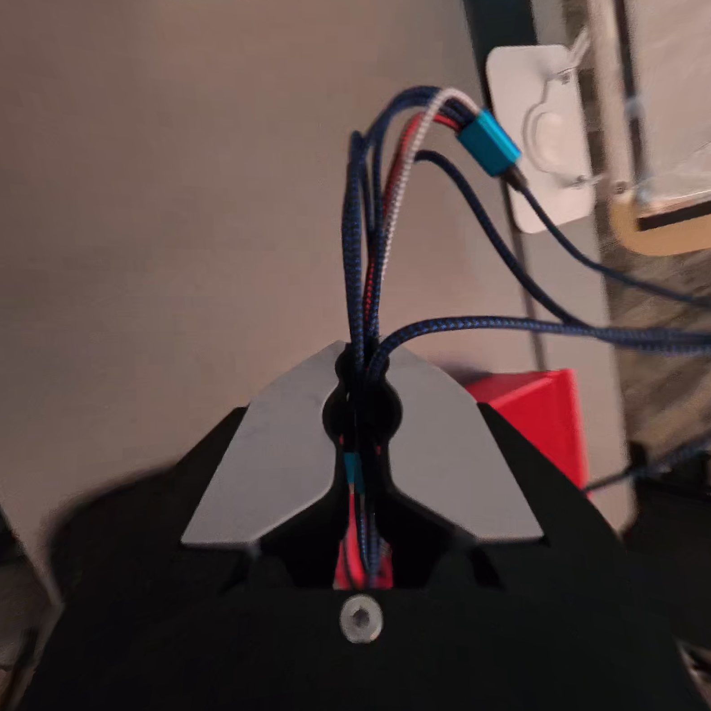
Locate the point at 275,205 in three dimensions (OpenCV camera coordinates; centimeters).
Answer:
(-7.5, -14.2, 35.4)

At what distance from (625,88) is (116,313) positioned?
0.49 meters

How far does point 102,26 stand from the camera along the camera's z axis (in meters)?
0.29

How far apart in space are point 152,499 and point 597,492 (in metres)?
0.73

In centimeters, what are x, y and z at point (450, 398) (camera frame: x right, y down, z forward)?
(2.6, 1.2, 9.7)

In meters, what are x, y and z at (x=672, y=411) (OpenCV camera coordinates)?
(1.844, 0.334, 2.037)

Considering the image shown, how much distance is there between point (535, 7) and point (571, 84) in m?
0.10

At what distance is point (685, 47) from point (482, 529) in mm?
458

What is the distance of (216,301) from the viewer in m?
0.34

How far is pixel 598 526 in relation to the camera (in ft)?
0.21

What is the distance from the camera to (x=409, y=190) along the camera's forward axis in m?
0.41

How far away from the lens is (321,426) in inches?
3.51

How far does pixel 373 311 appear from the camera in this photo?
0.13 m

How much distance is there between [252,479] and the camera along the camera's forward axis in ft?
0.25

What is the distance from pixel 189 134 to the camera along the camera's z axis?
0.32 meters

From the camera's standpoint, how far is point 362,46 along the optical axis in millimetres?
383

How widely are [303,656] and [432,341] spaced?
0.41 metres

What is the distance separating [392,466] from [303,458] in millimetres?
20
